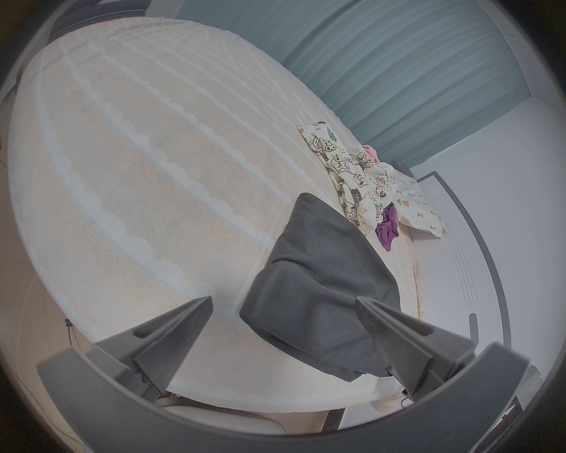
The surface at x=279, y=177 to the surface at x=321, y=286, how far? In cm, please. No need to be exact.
I'd say 16 centimetres.
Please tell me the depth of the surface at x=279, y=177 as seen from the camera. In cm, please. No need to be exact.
Maybe 22 centimetres.
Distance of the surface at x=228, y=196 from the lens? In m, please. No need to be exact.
Close to 0.16 metres.
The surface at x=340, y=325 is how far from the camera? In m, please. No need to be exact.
It's 0.15 metres away.
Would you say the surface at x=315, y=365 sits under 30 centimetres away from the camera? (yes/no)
Yes
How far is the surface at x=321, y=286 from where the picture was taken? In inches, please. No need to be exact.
Around 6 inches.
